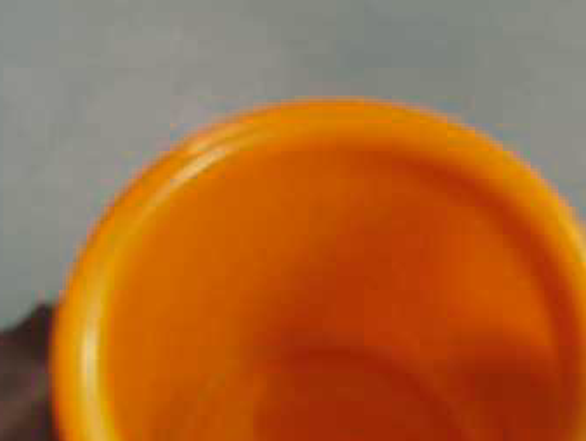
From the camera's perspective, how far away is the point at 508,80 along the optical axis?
31.3 centimetres

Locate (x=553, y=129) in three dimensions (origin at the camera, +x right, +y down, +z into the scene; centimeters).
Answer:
(7.2, -2.5, 30.5)

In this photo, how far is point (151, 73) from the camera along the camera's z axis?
312 mm

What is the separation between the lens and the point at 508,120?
307 mm

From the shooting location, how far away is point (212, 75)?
312 millimetres

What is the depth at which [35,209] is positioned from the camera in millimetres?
291

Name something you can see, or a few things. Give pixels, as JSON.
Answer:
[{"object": "cup", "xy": [340, 365]}]

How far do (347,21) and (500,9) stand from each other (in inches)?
1.79

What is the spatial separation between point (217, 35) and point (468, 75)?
0.239ft

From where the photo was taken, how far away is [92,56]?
315 mm

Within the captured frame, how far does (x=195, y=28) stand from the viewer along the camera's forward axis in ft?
1.049

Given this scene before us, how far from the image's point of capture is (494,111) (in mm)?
308

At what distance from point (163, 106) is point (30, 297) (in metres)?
0.066

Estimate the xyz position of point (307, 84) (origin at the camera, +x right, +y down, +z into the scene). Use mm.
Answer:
(4, -38, 311)

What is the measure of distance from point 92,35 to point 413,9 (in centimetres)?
9.3
